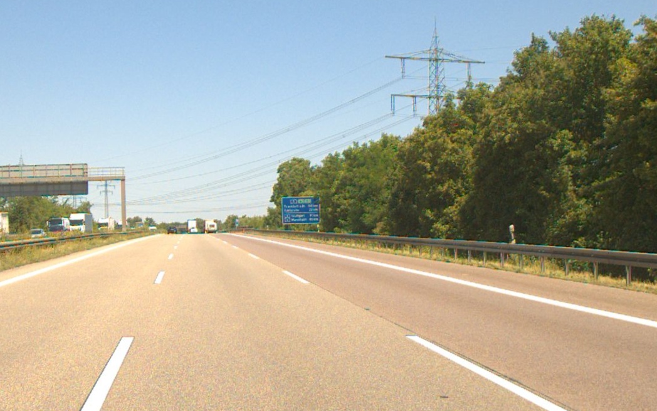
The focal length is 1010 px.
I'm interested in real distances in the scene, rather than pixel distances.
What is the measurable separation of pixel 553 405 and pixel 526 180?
117ft

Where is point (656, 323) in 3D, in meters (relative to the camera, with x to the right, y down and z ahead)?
(4.88, 1.68, 15.71)

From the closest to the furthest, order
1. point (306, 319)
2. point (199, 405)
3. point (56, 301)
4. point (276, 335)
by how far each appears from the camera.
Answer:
point (199, 405), point (276, 335), point (306, 319), point (56, 301)

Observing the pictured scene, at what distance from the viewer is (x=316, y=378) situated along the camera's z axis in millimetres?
10009

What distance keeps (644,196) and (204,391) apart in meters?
24.5

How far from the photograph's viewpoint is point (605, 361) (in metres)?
11.1

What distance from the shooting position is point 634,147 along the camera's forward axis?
32327mm

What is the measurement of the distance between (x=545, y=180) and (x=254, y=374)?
107 feet

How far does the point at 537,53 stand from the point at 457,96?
16802mm

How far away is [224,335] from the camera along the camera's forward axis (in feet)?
44.6

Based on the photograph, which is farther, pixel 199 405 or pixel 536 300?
pixel 536 300

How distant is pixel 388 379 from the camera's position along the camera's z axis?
9.91m

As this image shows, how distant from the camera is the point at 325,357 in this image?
1145cm

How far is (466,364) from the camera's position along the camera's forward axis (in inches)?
430

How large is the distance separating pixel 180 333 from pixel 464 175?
46.7 m

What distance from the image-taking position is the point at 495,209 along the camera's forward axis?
49550mm

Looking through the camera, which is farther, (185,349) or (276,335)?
(276,335)

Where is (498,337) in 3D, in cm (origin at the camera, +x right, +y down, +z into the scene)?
(218, 163, 1336)

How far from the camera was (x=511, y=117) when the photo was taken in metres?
47.9

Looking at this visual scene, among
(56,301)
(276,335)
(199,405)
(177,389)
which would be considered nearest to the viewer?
(199,405)

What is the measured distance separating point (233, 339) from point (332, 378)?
355 cm

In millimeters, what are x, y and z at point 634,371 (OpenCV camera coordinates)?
(3056, 1588, 10520)

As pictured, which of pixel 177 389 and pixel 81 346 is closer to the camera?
pixel 177 389
